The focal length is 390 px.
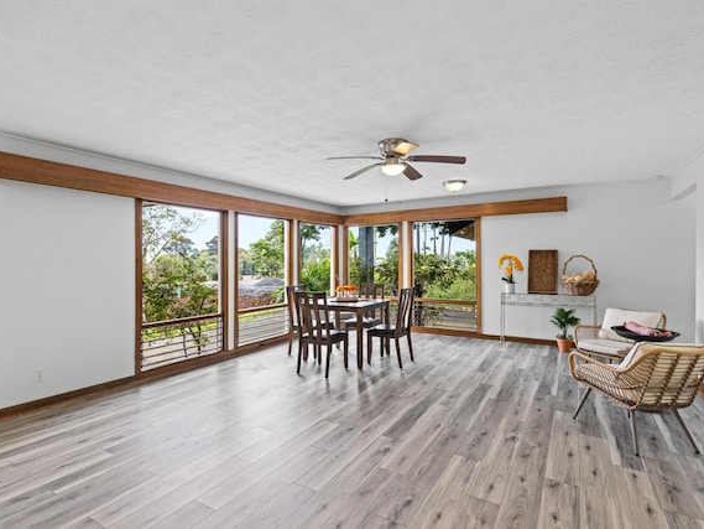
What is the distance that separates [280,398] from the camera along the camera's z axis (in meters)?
3.78

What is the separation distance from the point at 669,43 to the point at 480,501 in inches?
102

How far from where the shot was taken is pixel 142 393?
3989 mm

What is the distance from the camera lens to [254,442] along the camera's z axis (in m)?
2.86

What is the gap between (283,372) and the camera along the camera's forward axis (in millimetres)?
4652

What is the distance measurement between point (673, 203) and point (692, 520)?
4.67m

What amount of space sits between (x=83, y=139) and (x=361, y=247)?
508cm

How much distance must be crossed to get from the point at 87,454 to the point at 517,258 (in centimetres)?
582

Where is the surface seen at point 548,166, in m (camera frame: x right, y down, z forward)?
(2.32, -1.15, 4.61)

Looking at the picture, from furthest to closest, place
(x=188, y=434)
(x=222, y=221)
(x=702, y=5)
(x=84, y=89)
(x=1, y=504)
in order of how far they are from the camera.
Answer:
(x=222, y=221)
(x=188, y=434)
(x=84, y=89)
(x=1, y=504)
(x=702, y=5)

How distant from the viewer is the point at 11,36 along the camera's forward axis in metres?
1.93

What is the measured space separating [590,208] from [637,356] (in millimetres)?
3644

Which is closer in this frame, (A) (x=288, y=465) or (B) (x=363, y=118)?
(A) (x=288, y=465)

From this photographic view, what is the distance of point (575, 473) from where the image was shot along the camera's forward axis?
242 centimetres

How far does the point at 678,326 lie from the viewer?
5249mm

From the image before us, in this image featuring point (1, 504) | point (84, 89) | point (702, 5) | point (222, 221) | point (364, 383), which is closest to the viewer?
point (702, 5)

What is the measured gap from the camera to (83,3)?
5.51 ft

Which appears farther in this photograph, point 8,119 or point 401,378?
point 401,378

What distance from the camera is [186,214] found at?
4.97 meters

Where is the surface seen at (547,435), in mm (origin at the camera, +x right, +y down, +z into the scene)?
(1480, 1294, 2959)

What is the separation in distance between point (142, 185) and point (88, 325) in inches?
62.5

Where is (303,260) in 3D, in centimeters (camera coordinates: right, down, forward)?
(-87, -7, 697)

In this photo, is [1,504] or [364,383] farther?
[364,383]
